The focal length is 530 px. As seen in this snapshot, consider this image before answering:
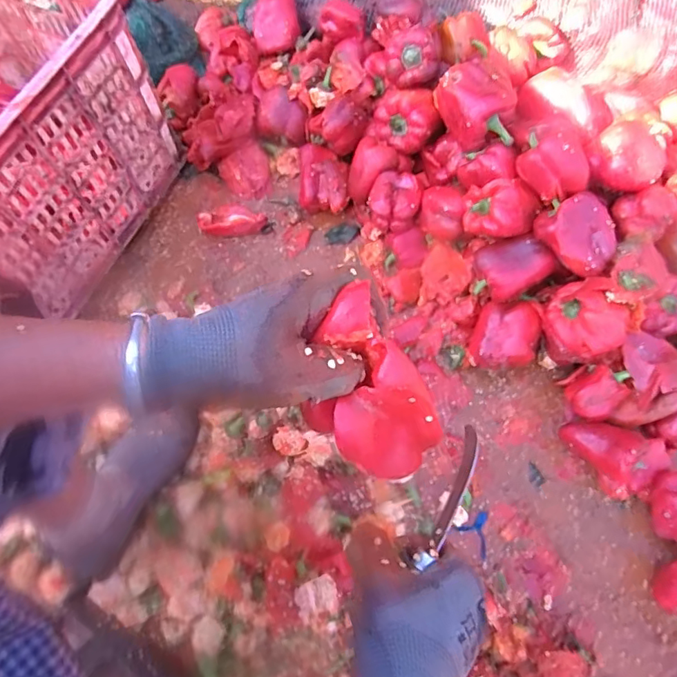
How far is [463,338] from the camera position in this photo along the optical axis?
79.2cm

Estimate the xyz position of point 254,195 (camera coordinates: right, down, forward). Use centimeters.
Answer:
(-14.4, -24.4, 90.3)

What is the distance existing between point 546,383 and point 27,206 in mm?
740

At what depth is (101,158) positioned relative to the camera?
2.425 feet

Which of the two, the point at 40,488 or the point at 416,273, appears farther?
the point at 416,273

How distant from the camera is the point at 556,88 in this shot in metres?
0.747

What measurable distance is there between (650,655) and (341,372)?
2.187 feet

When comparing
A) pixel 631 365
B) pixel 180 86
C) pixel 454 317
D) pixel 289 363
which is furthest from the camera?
pixel 180 86

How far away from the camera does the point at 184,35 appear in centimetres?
105.3

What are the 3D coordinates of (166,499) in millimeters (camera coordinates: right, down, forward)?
(-229, 214, 703)

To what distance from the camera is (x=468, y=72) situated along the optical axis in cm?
68.0

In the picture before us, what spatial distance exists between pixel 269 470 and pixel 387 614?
0.422 m

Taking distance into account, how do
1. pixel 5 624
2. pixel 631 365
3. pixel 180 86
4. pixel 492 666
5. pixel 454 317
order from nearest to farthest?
pixel 5 624
pixel 492 666
pixel 631 365
pixel 454 317
pixel 180 86

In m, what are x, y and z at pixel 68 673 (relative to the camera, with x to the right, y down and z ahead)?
(-0.201, 0.249, 0.391)

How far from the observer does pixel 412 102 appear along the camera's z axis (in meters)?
0.753

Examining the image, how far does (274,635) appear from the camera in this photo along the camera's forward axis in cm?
67.9

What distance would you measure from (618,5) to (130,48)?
780mm

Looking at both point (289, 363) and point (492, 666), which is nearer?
point (289, 363)

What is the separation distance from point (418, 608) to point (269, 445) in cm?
43.8

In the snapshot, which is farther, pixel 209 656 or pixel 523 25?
pixel 523 25

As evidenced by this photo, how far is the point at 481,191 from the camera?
69.1cm

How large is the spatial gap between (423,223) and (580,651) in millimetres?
599

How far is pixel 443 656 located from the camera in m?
0.283
